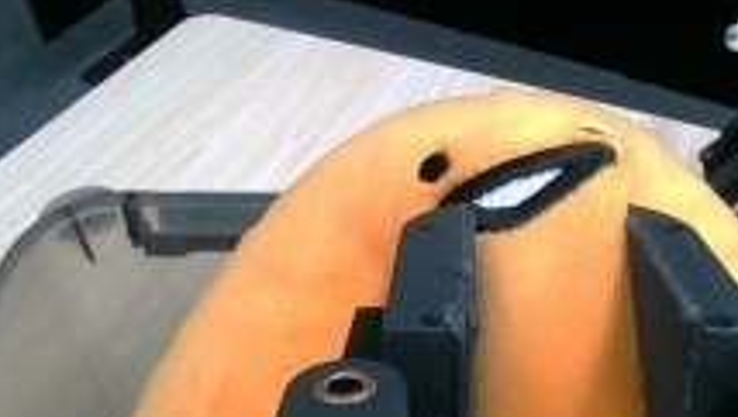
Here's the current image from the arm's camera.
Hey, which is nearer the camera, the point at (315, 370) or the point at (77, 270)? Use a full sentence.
Of the point at (77, 270) and the point at (315, 370), the one nearer the lens is the point at (315, 370).
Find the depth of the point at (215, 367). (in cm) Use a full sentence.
The range from the camera to the point at (215, 367) is 10.3 cm.
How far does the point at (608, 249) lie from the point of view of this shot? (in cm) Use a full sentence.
The range from the camera to the point at (608, 249) is 9.4 cm.
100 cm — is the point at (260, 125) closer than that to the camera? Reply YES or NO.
YES
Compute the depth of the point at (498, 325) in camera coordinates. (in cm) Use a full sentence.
The point at (498, 325) appears at a camera distance of 9.1 cm.
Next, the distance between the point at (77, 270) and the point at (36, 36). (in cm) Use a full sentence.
The point at (77, 270) and the point at (36, 36) are 189.5 cm apart.
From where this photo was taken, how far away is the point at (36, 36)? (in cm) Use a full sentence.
The distance from the camera to the point at (36, 36) comes out to 201.3 cm.
